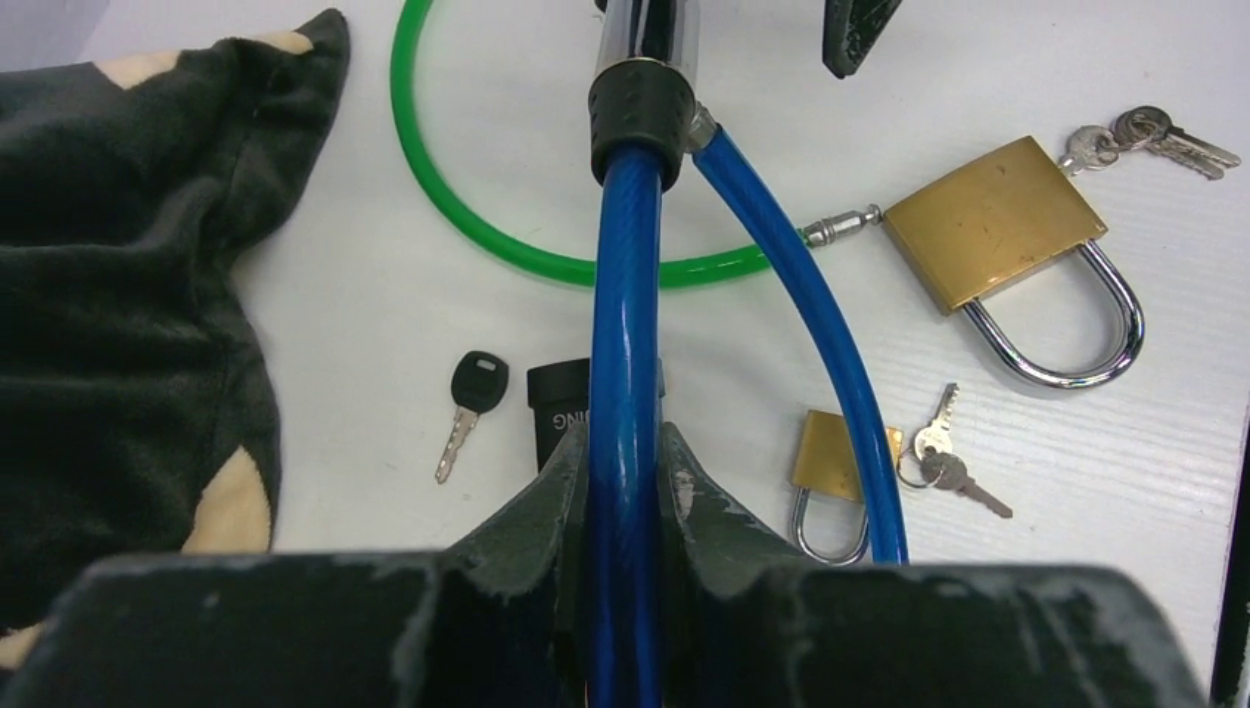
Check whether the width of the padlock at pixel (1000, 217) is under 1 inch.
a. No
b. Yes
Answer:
a
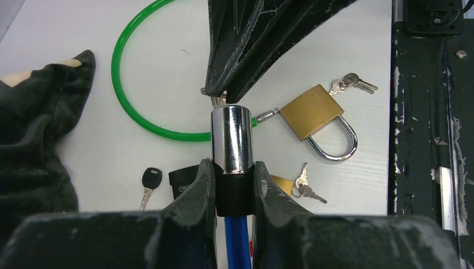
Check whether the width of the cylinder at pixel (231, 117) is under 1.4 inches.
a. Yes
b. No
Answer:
a
